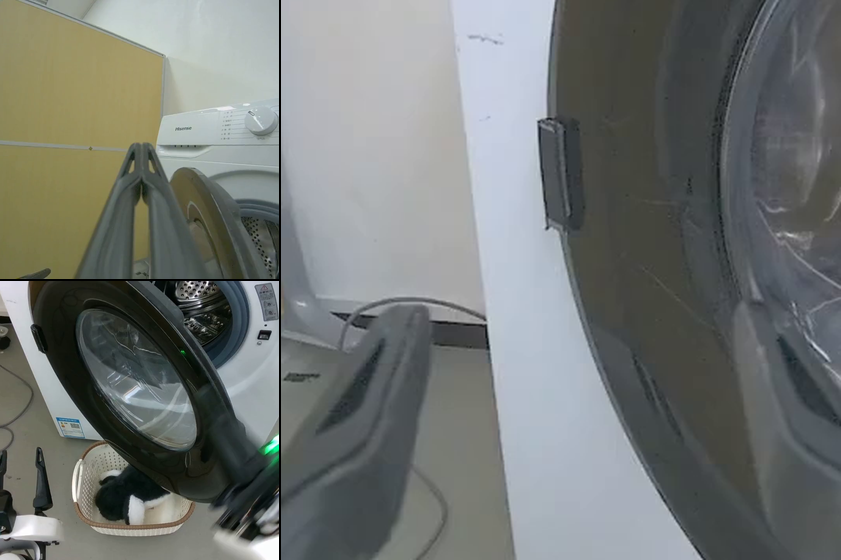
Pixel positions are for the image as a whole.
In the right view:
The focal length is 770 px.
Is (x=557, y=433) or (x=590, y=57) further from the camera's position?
(x=557, y=433)

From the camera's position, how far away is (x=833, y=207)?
442mm

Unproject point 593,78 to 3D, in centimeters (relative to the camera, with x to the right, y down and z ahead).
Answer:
(1.6, -10.1, 38.5)

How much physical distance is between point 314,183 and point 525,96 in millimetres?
791

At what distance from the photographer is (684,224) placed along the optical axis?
0.414m

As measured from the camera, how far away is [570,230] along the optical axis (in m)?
0.416

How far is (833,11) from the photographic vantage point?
380 mm

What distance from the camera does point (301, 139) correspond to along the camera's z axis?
111.1 centimetres

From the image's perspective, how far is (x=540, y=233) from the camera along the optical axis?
1.505 feet

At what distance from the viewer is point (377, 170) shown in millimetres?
1102

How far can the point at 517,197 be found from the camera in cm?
45.3

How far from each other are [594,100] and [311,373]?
2.997 ft

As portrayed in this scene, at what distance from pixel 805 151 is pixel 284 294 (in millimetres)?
919

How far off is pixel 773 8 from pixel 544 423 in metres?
0.301

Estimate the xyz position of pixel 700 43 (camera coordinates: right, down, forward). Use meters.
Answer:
(0.068, -0.116, 0.377)

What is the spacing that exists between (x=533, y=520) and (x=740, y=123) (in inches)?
12.94

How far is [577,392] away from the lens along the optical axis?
0.506 meters

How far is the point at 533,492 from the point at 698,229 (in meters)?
0.249

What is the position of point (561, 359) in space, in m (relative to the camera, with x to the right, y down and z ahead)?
(0.000, 0.052, 0.497)
